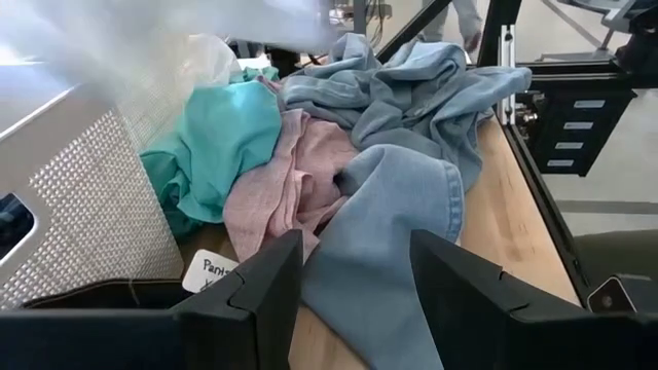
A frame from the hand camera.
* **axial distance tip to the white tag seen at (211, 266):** 14.0 centimeters
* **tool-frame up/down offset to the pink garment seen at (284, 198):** Down: 5.3 centimeters
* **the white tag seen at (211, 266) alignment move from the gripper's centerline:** Left: 11.0 centimeters and down: 10.0 centimeters
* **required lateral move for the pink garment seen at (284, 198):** Left
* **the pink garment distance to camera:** 29.3 centimeters
